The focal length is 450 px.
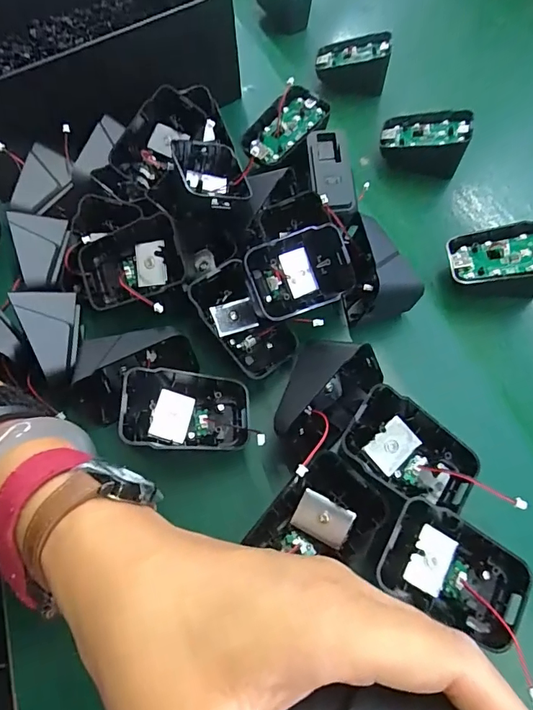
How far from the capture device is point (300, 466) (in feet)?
0.71

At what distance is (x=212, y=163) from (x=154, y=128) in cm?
5.0

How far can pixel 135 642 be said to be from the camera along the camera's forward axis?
124mm

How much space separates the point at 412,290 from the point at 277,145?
6.43 inches

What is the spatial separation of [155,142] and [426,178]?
0.720 ft

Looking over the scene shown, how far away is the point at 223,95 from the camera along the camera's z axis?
0.39m

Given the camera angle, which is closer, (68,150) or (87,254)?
(87,254)

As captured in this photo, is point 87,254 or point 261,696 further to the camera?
point 87,254

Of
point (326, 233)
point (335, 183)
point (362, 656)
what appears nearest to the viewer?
point (362, 656)

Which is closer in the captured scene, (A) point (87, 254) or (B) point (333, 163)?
(A) point (87, 254)

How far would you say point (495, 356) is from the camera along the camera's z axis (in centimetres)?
29.9

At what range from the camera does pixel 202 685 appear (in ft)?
0.38

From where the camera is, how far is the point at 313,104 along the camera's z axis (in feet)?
1.15

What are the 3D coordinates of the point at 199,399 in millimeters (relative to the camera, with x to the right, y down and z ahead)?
(-40, 26, 266)

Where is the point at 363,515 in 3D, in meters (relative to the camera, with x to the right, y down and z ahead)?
(0.048, 0.079, 0.220)

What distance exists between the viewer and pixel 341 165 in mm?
329

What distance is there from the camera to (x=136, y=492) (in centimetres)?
17.5

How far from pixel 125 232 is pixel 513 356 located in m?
0.26

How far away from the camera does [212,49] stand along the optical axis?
1.171 feet

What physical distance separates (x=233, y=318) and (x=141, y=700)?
0.20m

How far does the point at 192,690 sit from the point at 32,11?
1.882 ft

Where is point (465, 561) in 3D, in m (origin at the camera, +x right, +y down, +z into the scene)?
(0.097, 0.101, 0.219)

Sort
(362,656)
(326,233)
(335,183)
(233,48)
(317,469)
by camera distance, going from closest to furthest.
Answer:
1. (362,656)
2. (317,469)
3. (326,233)
4. (335,183)
5. (233,48)
